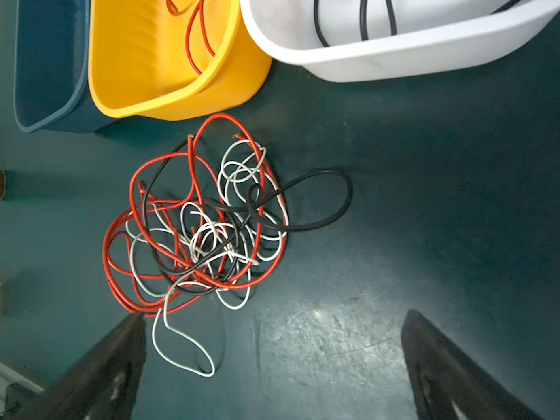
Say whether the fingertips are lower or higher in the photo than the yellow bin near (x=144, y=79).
Lower.
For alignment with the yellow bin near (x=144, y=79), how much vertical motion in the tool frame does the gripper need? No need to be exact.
Up 2 in.
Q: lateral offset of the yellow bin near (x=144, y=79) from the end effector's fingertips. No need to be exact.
Left 5 in.
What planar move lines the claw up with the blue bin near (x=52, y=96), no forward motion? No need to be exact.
Left 11 in; up 1 in.
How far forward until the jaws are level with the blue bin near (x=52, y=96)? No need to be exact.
11 in.
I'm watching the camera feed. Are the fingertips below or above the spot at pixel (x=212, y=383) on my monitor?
Above.
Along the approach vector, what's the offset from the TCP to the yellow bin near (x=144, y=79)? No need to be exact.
9 in.
